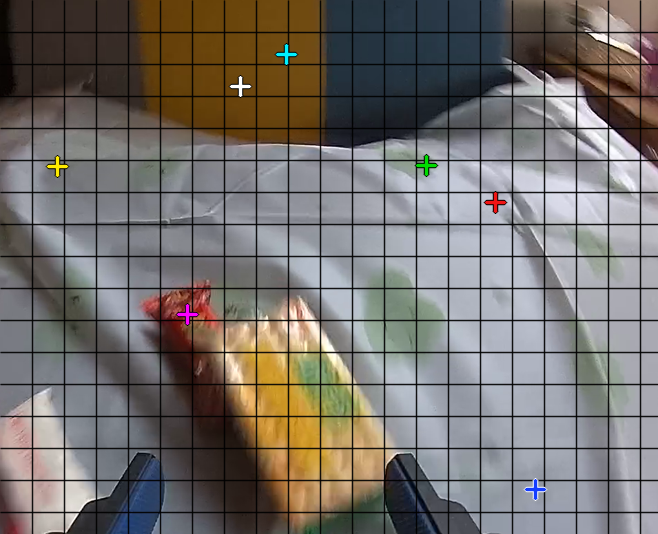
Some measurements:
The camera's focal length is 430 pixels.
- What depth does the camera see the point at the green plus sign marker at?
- 0.348 metres
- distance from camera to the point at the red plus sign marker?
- 0.310 metres
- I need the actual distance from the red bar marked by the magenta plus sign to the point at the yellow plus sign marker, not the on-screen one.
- 0.299 metres
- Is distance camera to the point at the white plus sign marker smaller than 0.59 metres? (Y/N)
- N
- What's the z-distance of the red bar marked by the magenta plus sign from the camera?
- 0.195 metres
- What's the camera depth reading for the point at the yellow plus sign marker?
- 0.364 metres
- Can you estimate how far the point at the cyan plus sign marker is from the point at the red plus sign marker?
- 0.626 metres
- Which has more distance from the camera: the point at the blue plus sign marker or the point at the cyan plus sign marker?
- the point at the cyan plus sign marker
